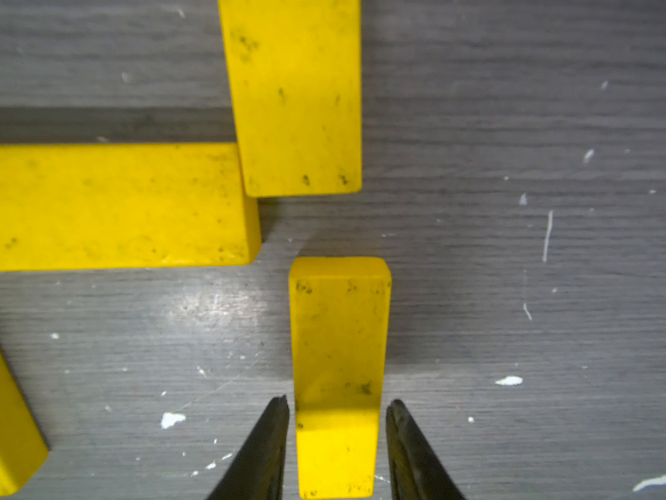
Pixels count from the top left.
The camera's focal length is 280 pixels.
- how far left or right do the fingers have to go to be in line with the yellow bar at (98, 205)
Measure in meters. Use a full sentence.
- The left/right gap between the gripper fingers and the yellow bar at (98, 205) measures 0.062 m left.
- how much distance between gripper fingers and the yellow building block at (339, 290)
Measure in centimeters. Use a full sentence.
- The gap between the jaw tips and the yellow building block at (339, 290) is about 4.6 cm.
